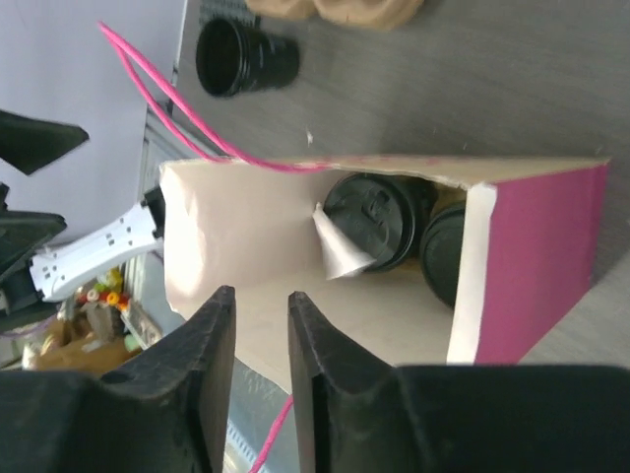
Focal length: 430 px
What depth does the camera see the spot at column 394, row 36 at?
17.6 inches.
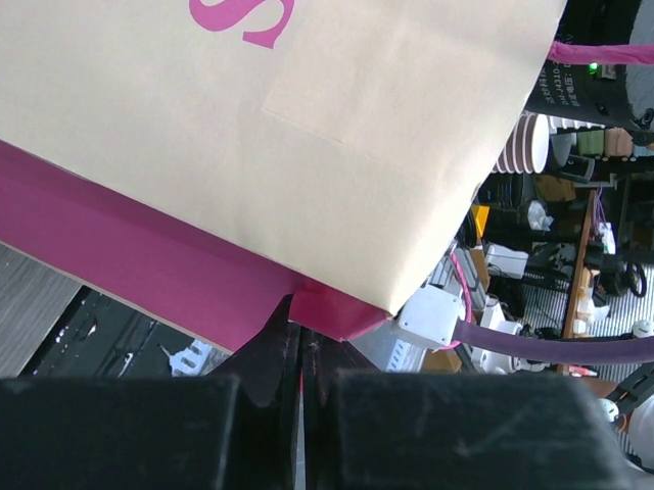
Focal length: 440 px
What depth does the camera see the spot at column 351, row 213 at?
3.9 inches.
